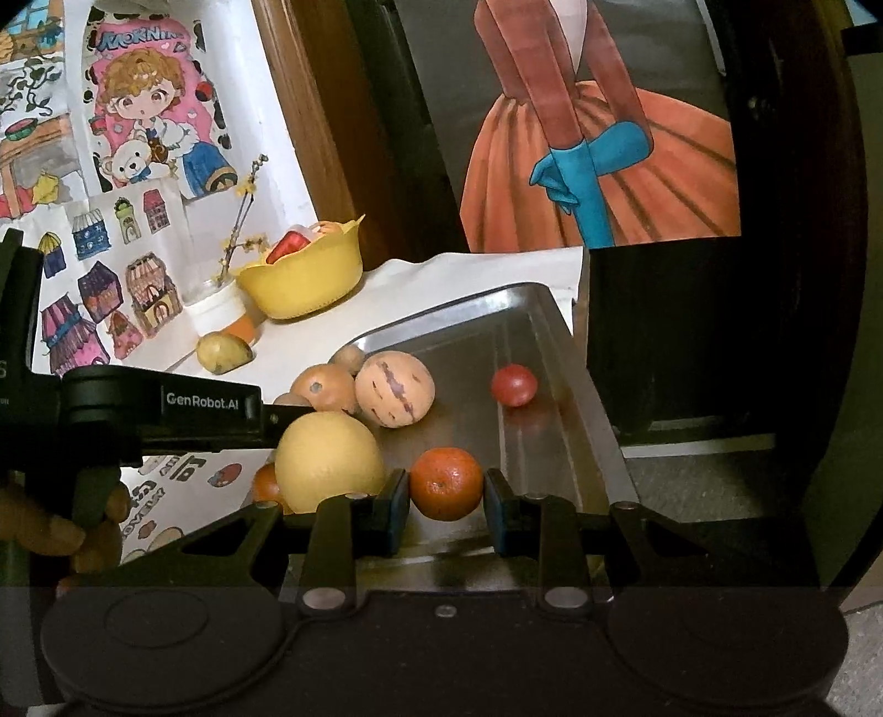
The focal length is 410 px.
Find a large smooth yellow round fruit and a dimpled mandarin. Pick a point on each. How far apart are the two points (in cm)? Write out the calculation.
Large smooth yellow round fruit: pixel (328, 460), depth ~ 16.8 cm
Dimpled mandarin: pixel (446, 482), depth ~ 12.4 cm
Gap in the image plane ~ 5.0 cm
Depth gap = 16.8 - 12.4 = 4.4 cm
Total distance = sqrt(gap in the image plane**2 + depth gap**2) = sqrt(5.0**2 + 4.4**2) = 6.7 cm
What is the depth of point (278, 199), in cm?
65.0
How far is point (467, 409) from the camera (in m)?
0.247
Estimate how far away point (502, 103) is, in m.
0.653
